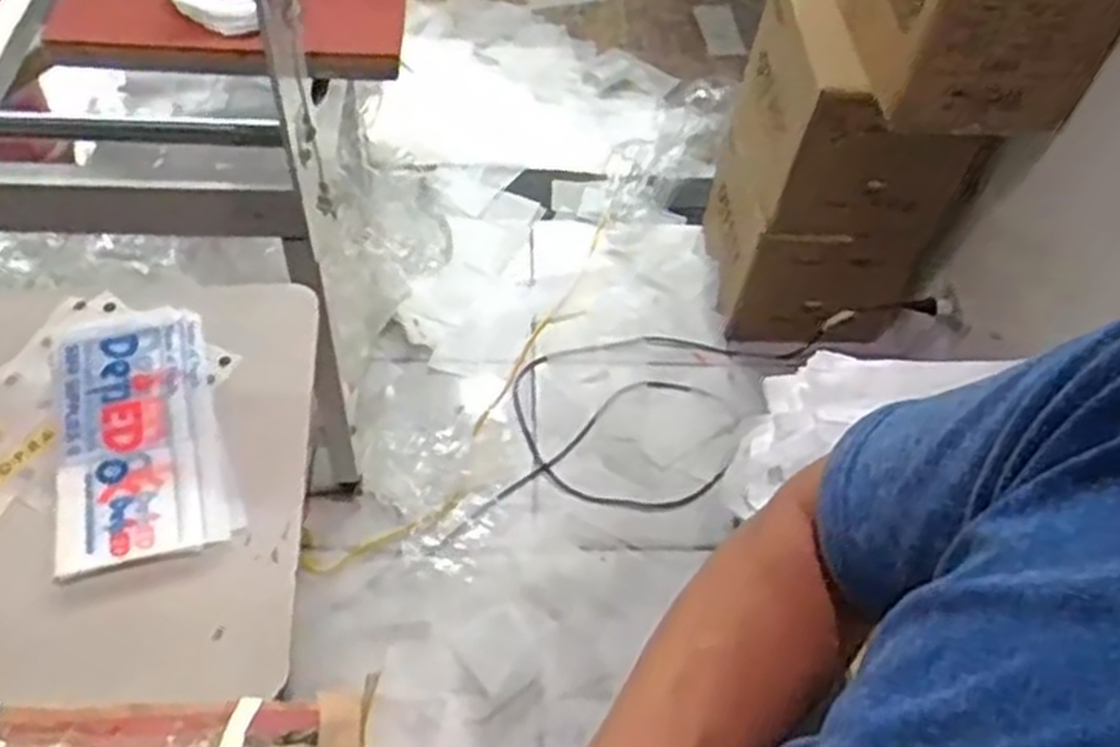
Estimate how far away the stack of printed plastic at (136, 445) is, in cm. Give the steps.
Edges: (148, 310), (148, 562)
Real size ≈ 21.4 cm
Size in the image = 562 − 310 = 252 px
Focal length ≈ 940 px
Depth = focal length × real size / size in the image = 940 × 21.4 / 252 = 79.8 cm
